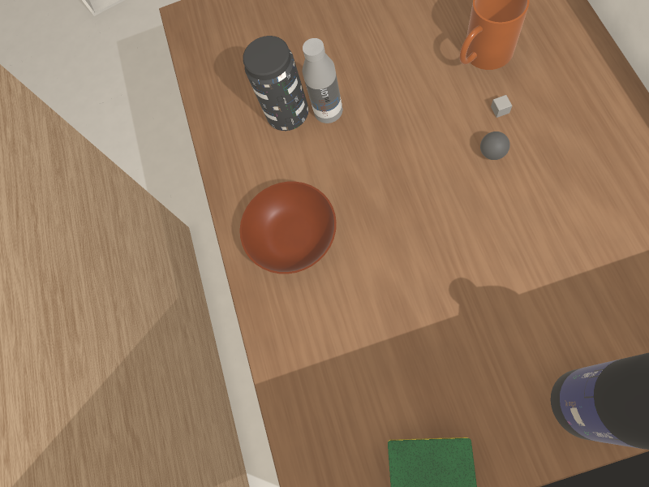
the cube at (501, 105) distance to camera (cm): 77.3
distance camera to pixel (645, 101) (cm): 76.5
greater camera distance (pixel (255, 107), the mug at (492, 35)): pixel (255, 107)
